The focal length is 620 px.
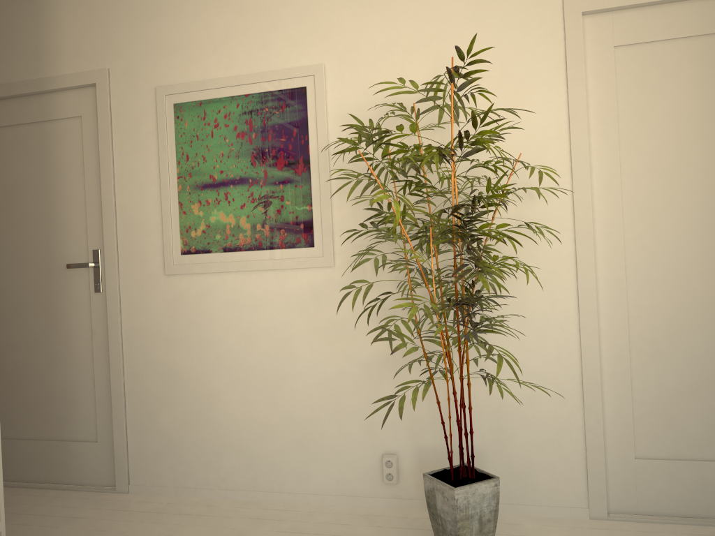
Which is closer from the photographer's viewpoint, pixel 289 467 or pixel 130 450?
pixel 289 467

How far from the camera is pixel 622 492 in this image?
2.41 metres

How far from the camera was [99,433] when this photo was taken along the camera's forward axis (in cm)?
303

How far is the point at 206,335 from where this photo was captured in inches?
112

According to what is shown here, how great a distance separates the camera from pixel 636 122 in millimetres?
2391

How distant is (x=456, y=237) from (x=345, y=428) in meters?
1.15

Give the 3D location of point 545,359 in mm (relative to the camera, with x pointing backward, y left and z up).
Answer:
(-2451, -745, -379)

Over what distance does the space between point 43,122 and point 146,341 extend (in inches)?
48.6

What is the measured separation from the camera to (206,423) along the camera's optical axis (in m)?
2.84

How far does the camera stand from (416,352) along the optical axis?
8.49 feet

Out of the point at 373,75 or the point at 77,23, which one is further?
the point at 77,23

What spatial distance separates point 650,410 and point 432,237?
1.10 m

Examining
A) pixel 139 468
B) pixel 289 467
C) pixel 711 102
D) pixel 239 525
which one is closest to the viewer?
pixel 711 102

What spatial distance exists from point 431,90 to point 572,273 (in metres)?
0.91

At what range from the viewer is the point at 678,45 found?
2.35m

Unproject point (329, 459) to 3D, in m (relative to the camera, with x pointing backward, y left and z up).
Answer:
(-2.69, 0.12, -0.85)

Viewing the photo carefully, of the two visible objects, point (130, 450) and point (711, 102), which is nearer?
point (711, 102)

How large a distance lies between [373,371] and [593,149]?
4.15ft

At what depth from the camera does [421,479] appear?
102 inches

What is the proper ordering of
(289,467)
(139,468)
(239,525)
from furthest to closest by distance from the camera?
(139,468) > (289,467) > (239,525)

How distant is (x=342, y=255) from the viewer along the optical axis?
267cm

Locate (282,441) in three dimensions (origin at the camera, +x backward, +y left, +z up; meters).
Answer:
(-2.75, 0.33, -0.79)

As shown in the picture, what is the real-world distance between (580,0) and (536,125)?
501mm
